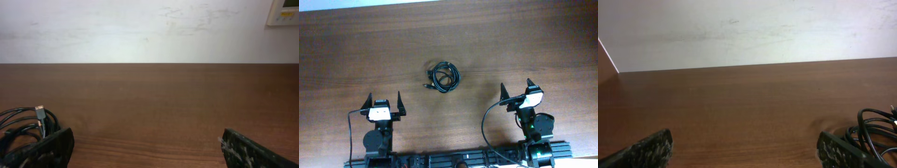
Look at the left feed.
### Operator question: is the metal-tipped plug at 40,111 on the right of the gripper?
No

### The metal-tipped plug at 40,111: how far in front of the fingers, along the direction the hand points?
Approx. 6 in

